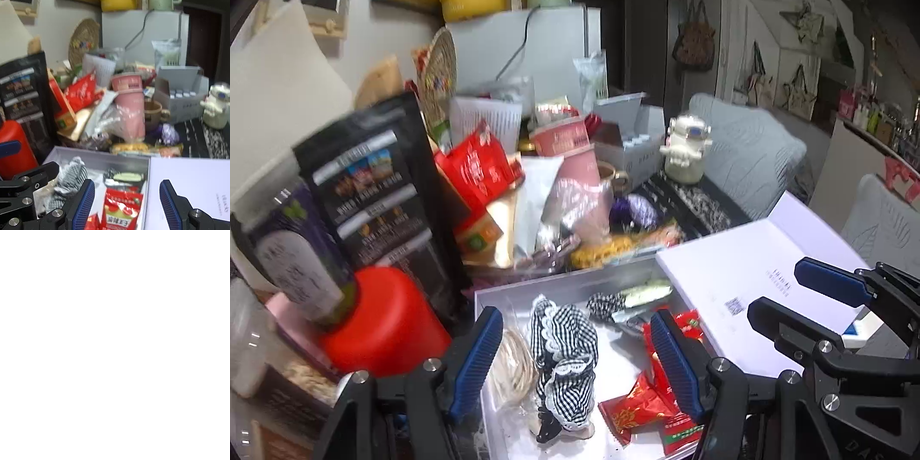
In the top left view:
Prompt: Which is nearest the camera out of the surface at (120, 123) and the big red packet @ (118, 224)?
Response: the big red packet @ (118, 224)

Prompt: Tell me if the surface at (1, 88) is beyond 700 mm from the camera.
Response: no

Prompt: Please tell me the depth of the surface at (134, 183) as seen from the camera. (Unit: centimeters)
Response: 24.7 cm

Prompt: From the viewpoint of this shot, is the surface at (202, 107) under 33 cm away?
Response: no

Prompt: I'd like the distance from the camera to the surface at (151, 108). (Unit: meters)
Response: 0.493 m

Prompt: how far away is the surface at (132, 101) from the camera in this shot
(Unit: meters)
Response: 0.381 m

